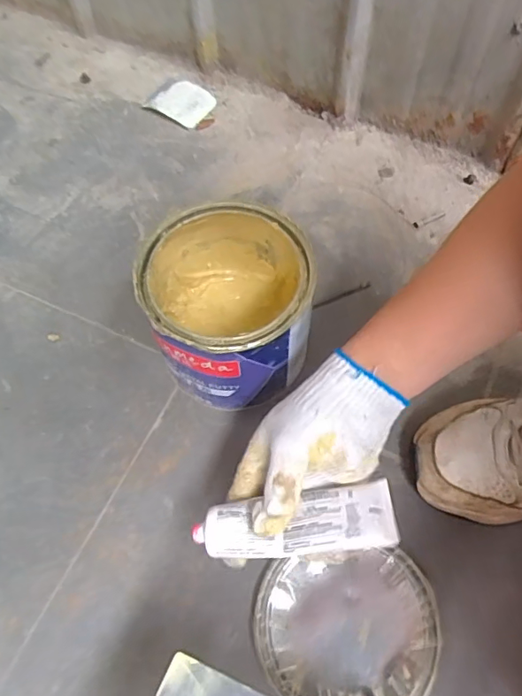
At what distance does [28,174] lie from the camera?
2.241 ft

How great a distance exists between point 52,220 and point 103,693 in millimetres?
511

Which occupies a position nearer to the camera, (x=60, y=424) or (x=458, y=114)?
(x=60, y=424)

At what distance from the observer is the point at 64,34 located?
0.81m

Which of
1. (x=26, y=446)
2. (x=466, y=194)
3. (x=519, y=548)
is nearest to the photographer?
(x=519, y=548)

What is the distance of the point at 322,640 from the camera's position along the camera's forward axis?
1.411 ft

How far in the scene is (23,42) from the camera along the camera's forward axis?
2.618 feet

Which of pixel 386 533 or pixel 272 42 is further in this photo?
pixel 272 42

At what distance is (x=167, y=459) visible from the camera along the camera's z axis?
51.2 centimetres

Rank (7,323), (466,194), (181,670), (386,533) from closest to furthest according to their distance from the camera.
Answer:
(181,670), (386,533), (7,323), (466,194)

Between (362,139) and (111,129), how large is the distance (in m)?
0.35

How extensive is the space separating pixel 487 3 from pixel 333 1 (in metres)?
0.17

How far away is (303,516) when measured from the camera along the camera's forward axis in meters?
0.37

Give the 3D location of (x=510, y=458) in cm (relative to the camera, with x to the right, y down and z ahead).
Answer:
(21.7, 9.6, 44.3)

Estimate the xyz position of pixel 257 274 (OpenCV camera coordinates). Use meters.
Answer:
(-0.003, -0.084, 0.578)

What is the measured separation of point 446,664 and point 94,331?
18.29 inches

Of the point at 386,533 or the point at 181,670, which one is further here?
the point at 386,533

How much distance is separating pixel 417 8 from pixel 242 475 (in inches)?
21.28

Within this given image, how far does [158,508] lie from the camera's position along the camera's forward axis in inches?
19.32

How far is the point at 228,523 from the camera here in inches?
14.79

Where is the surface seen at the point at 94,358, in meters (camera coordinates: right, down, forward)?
(-0.182, 0.011, 0.562)

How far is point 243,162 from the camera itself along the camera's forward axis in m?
0.69

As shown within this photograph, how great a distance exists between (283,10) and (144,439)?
0.54m
